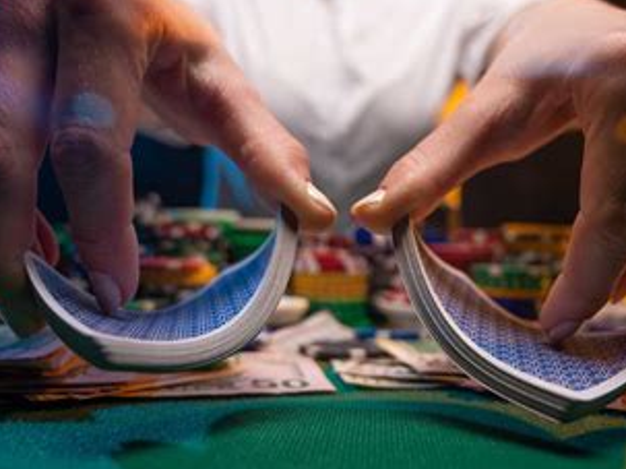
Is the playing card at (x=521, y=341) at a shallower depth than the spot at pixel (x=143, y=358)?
No.
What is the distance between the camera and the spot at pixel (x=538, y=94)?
33.4 cm.
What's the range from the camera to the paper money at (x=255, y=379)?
Approximately 36.9 cm.
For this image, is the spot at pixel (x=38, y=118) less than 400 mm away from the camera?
Yes.
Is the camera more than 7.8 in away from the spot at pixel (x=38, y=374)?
Yes.
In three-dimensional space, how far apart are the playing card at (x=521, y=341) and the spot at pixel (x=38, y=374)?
Around 16.8 cm.
